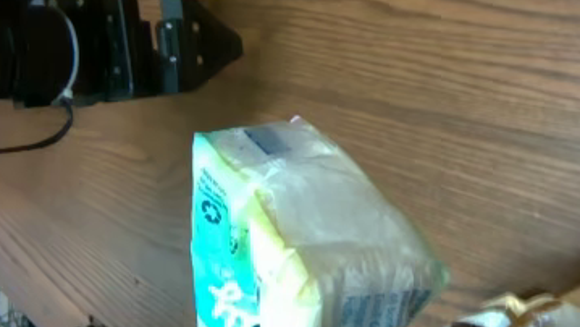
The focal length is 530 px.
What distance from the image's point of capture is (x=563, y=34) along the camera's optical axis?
0.268 m

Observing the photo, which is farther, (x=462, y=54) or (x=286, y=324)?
(x=462, y=54)

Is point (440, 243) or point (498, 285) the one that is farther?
point (440, 243)

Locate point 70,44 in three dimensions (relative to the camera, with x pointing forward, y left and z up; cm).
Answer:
(32.2, 13.0, 7.1)

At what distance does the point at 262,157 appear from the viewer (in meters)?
0.088

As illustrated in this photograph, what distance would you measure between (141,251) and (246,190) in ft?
1.575

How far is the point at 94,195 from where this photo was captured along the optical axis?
599 mm

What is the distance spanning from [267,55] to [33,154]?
17.06 inches

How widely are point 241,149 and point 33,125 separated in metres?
0.706

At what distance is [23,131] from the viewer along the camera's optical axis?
73.8 centimetres

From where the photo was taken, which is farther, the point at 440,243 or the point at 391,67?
the point at 391,67

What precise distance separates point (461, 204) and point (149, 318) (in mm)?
343

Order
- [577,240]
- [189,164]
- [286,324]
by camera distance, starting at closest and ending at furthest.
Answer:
[286,324] < [577,240] < [189,164]

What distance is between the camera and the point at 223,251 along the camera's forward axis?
0.301ft

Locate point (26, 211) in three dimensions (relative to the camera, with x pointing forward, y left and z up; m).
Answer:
(0.718, 0.344, -0.063)

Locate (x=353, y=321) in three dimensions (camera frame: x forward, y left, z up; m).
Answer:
(0.067, -0.008, -0.020)

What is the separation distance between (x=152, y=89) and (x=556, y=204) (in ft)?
0.823

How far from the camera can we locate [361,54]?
0.359 m

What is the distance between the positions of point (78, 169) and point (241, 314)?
1.911 ft

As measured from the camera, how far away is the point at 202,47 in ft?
1.163

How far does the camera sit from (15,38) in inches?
11.79

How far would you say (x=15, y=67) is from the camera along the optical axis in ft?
0.990

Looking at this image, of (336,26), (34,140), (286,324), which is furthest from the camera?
(34,140)
